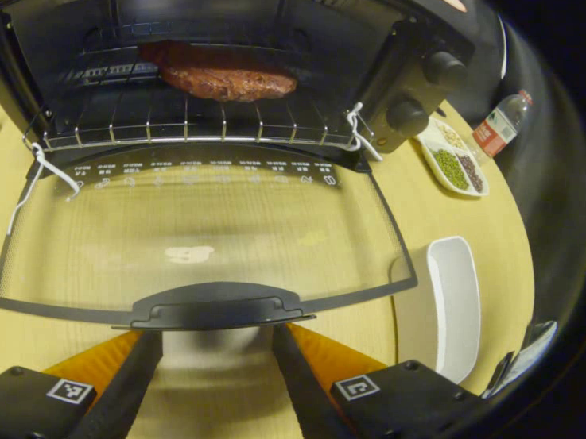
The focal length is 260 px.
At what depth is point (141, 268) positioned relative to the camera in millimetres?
139

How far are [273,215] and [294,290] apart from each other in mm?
64

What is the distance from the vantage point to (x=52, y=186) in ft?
0.439

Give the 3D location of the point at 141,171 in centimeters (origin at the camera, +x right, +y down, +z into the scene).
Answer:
(-11.5, -4.3, 16.9)

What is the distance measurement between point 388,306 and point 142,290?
18.8 centimetres

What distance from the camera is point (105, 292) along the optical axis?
12.3cm

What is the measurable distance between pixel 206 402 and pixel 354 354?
0.100m

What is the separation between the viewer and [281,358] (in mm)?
128

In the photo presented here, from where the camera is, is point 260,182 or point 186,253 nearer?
point 186,253

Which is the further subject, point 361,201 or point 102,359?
point 361,201

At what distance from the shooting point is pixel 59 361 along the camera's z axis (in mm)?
88

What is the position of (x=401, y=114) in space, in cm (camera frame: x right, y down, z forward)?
(9.6, -9.2, 18.0)

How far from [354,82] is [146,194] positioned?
19.6 cm

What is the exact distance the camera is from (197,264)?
0.155m

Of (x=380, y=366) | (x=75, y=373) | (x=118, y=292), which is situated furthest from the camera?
(x=118, y=292)

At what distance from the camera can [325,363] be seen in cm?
10.0

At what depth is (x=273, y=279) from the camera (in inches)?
6.63

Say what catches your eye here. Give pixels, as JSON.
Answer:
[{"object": "black electric oven", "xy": [417, 40]}, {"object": "bottle", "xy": [496, 129]}, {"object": "door handle", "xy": [222, 306]}, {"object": "white oblong tray", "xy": [452, 302]}]
